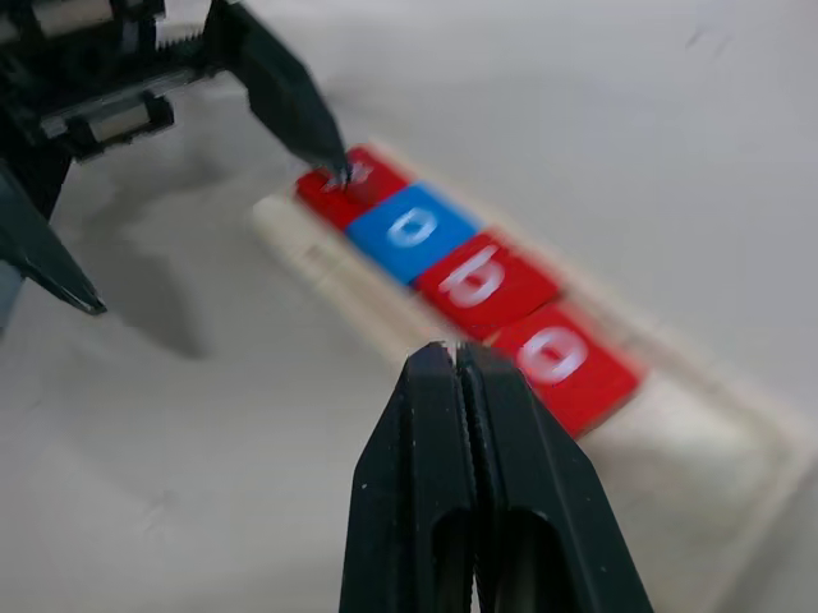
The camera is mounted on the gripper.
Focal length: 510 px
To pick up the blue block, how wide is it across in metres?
0.030 metres, roughly.

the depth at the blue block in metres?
Looks like 0.156 metres.

